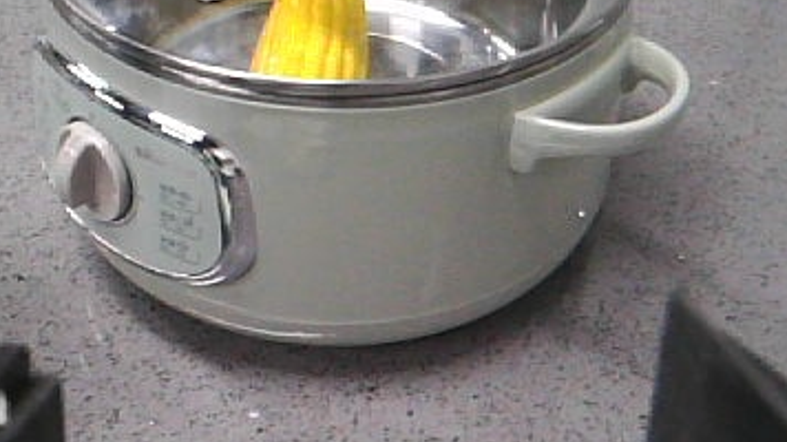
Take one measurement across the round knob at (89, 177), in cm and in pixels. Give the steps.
Actual size ≈ 3.7 cm
Endpoints: (66, 130), (112, 221)
Size in the image = sqrt((112 - 66)^2 + (221 - 130)^2) = 102 px
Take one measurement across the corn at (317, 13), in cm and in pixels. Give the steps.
Actual size ≈ 4.3 cm
Endpoints: (270, 13), (365, 13)
Size in the image = 365 - 270 = 95 px
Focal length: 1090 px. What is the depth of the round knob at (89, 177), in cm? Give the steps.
Distance from the camera = focal length * actual size / size in the image = 1090 * 3.7 / 102 = 39.5 cm
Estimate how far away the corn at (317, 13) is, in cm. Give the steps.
Distance from the camera = focal length * actual size / size in the image = 1090 * 4.3 / 95 = 49.3 cm
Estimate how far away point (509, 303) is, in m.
0.46
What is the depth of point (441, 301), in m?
0.40
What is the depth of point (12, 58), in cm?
60.5
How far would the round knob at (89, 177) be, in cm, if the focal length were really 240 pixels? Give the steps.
Distance from the camera = focal length * actual size / size in the image = 240 * 3.7 / 102 = 8.7 cm
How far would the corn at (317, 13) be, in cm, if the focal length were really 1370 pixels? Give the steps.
Distance from the camera = focal length * actual size / size in the image = 1370 * 4.3 / 95 = 62.0 cm
